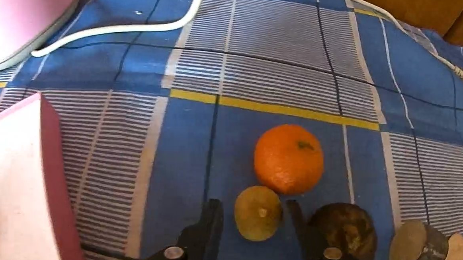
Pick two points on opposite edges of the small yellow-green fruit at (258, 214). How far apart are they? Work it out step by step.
Real size ≈ 2.9 cm
Edge pixels: (258, 185), (258, 241)
Apparent size = 241 - 185 = 56 px
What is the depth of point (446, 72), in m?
0.22
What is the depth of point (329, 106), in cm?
18.5
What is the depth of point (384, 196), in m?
0.16
